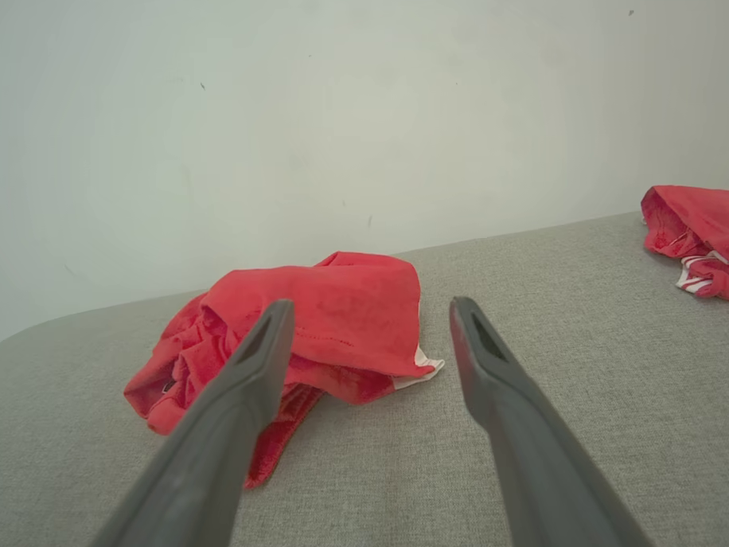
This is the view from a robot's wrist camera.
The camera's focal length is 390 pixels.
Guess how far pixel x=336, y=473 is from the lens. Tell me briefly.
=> 20.4 cm, roughly.
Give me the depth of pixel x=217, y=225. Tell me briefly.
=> About 66.8 cm from the camera.
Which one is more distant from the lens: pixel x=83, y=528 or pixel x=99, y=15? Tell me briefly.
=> Pixel x=99, y=15 is deeper.
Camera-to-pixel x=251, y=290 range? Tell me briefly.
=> Estimated at 20.9 cm.
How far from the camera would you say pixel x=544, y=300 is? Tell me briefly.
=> 29.2 cm or so.
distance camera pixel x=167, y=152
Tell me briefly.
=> Depth: 63.0 cm.
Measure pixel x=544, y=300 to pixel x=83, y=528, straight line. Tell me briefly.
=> About 33.8 cm apart.
